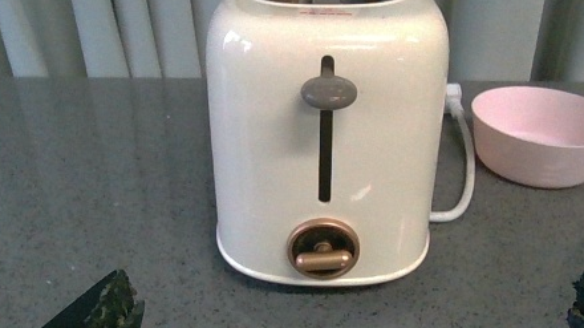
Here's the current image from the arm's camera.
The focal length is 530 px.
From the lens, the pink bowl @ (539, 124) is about 48.3 cm away.
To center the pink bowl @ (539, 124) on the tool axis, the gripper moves 21.3 cm right and 13.9 cm down.
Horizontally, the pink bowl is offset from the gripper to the right.
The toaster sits 13.3 cm from the gripper's fingertips.
